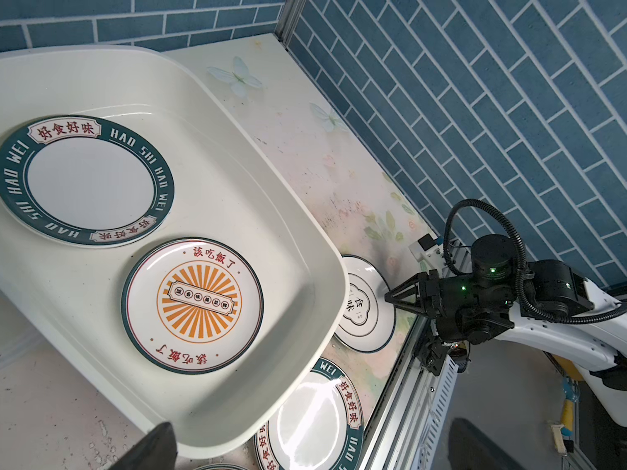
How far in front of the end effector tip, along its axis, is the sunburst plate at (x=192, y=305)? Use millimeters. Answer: about 262 millimeters
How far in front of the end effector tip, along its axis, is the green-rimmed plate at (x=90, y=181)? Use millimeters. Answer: about 317 millimeters
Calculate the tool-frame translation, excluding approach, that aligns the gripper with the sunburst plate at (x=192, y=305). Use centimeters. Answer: left: 15.8 centimeters / down: 12.1 centimeters
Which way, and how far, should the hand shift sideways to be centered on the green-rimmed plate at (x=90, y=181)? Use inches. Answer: left: 11.1 inches
